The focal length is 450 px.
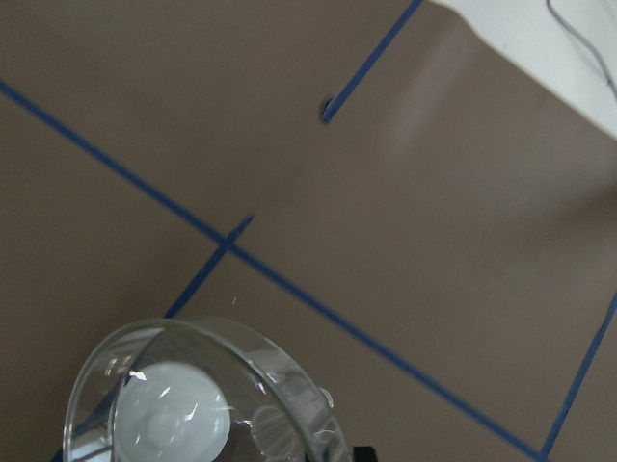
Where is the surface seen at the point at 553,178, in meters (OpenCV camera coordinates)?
(0.290, -0.066, 0.532)

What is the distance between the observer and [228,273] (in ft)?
1.463

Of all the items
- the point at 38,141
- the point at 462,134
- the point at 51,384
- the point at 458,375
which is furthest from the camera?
the point at 462,134

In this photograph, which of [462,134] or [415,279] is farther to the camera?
[462,134]

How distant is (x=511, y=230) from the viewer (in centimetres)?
51.0

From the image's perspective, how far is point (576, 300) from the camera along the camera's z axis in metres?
0.510

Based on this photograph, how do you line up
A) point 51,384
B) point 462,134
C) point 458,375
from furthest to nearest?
point 462,134 > point 458,375 > point 51,384

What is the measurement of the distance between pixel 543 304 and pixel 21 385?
1.743 feet

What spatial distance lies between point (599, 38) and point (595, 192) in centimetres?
33.2

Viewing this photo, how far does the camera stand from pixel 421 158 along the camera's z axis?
0.505 metres

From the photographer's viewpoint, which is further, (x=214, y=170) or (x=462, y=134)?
(x=462, y=134)

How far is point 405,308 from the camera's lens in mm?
473

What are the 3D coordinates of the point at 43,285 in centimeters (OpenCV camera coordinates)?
(-24.5, 4.8, 41.4)

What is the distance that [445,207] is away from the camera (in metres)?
0.500

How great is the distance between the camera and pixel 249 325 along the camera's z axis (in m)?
0.441

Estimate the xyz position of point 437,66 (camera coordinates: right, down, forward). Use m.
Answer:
(0.151, -0.197, 0.528)

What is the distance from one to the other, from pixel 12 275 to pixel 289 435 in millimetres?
336

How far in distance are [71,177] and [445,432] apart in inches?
17.80

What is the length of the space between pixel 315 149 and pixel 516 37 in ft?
1.377

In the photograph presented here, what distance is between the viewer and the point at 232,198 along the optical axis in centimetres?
46.0

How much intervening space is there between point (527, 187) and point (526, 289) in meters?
0.119

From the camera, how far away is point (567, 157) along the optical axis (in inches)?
21.26

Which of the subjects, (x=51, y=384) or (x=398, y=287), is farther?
(x=398, y=287)
